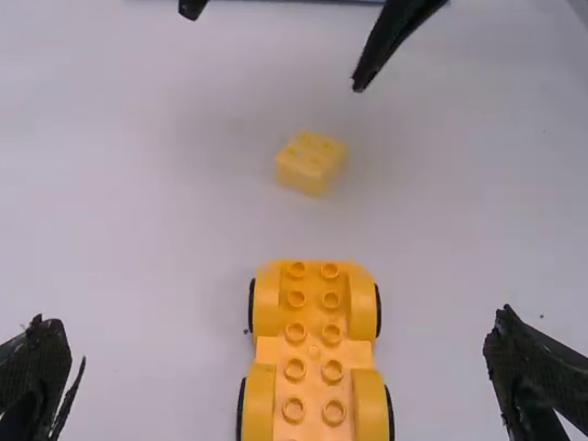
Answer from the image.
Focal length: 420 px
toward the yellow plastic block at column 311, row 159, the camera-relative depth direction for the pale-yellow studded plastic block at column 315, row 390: farther
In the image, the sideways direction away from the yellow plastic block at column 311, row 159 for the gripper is left.
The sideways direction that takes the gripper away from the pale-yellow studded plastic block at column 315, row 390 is left.
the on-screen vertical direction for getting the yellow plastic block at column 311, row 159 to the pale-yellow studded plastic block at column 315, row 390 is down
